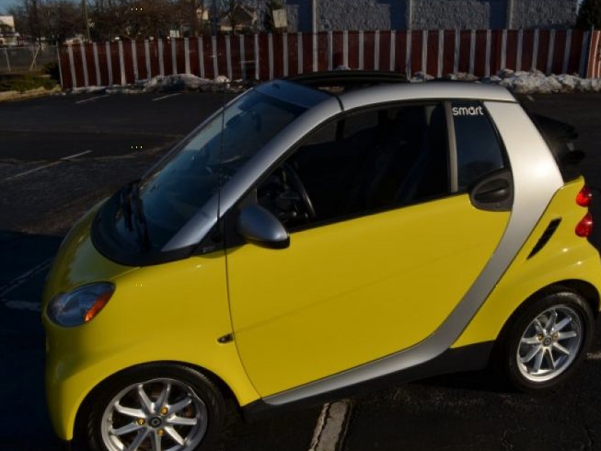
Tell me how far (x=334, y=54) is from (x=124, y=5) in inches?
380

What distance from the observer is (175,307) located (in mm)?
2753

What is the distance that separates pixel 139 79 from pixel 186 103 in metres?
6.32

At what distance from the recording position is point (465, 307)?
3.22 meters

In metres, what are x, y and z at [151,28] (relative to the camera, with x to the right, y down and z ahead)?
(-6.23, -8.22, 26.52)

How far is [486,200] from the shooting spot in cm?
316

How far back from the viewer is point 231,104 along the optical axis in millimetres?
3732

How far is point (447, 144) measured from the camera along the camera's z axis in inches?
127

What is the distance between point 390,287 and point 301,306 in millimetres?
458

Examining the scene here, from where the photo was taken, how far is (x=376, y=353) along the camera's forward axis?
313 cm

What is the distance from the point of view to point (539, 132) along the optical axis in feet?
11.3

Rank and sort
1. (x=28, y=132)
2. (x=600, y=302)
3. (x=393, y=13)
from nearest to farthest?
(x=600, y=302) → (x=28, y=132) → (x=393, y=13)

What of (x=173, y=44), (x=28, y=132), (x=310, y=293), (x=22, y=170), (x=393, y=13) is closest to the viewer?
(x=310, y=293)

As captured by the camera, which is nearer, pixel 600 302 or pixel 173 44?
pixel 600 302

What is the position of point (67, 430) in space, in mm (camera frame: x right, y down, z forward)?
(-1042, 918, 2811)

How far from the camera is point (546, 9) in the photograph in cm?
3284

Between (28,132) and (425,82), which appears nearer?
(425,82)

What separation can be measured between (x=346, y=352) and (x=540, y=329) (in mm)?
1210

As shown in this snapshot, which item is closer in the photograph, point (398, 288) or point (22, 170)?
point (398, 288)

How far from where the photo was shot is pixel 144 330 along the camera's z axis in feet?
9.00

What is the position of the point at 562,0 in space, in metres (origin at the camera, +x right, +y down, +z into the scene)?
(13.74, -11.79, 32.71)

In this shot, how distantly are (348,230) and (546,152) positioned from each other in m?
1.27

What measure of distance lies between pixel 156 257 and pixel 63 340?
1.81 feet
